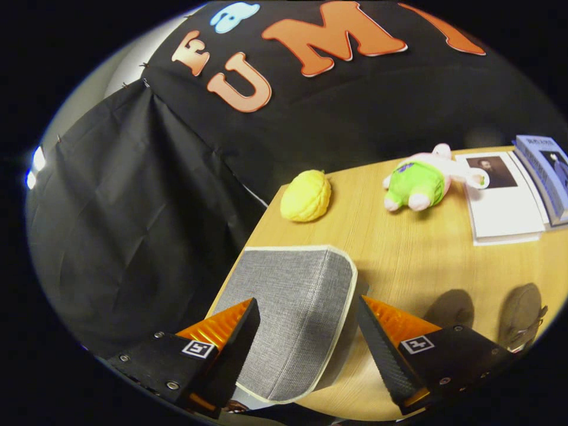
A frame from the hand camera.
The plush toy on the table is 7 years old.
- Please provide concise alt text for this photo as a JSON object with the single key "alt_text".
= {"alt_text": "Wide-angle view past two gripper fingers of a wooden table holding a grey fabric object, a yellow item, a plush toy and books, with a black cloth backdrop behind."}
- Which lies at the greater depth: the spot at column 423, row 163 or the spot at column 294, row 127?
= spot at column 294, row 127
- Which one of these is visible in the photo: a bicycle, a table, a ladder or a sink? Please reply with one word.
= Table
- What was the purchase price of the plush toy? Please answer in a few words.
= The photo cannot show that.
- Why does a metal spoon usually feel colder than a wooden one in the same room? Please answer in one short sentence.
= Metal conducts heat away from the skin faster than wood does.
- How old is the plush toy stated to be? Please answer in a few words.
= 7 years old
- Of the two, the light wooden table at column 426, row 260 and the spot at column 348, row 119, which one is farther back?
= spot at column 348, row 119
